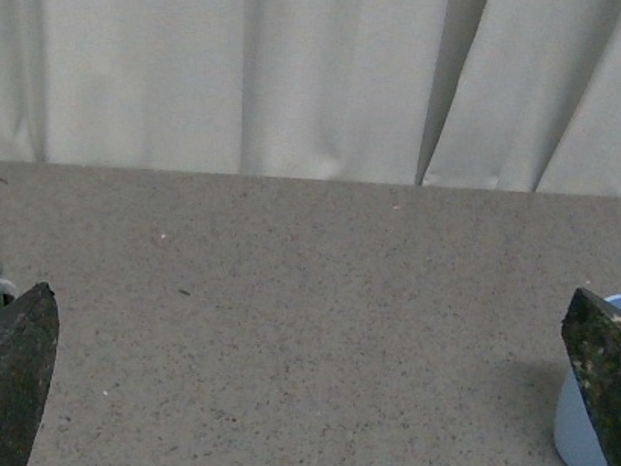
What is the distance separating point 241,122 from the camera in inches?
23.52

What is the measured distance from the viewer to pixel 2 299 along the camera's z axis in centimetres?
45.1

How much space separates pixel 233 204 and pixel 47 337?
50.7 cm

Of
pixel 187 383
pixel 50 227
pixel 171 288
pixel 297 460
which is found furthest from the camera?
pixel 50 227

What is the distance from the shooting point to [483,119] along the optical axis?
2.008ft

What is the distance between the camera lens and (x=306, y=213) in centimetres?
60.0

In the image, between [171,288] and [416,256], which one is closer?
[171,288]

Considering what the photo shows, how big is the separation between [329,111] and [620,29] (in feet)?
0.89

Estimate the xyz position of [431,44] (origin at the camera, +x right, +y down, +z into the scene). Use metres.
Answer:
(0.110, -0.172, 0.559)

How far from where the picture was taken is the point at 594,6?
0.57m

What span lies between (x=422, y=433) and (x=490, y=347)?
105 millimetres

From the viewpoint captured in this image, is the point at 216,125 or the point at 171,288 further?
the point at 216,125

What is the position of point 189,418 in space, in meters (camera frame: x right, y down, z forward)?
(-0.080, 0.121, 0.399)

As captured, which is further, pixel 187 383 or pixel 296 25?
pixel 296 25

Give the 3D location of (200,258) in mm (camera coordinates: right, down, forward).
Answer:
(-97, 22, 527)

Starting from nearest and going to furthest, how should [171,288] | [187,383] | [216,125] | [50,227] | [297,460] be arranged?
[297,460], [187,383], [171,288], [50,227], [216,125]

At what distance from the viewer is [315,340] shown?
0.47 metres

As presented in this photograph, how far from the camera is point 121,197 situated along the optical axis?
58.5 cm

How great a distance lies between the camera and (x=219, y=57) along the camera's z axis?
553 millimetres

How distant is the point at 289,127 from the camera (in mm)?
615

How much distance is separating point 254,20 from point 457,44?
192 millimetres

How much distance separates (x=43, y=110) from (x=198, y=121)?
0.519 feet

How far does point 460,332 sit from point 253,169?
0.893 ft
